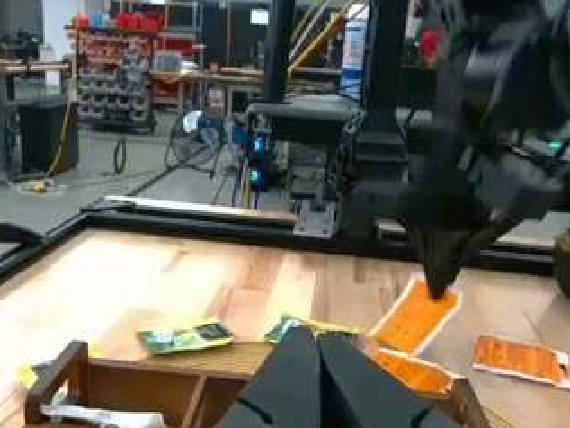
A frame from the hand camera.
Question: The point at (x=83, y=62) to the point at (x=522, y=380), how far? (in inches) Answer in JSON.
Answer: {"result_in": 167.2}

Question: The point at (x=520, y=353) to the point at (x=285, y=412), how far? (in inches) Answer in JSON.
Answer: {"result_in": 22.6}

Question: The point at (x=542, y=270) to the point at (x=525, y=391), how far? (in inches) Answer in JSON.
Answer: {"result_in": 13.5}

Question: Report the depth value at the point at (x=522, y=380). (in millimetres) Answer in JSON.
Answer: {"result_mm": 538}

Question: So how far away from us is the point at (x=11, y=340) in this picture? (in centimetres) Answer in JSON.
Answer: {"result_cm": 52.2}

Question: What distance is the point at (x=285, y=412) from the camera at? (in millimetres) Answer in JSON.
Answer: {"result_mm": 71}

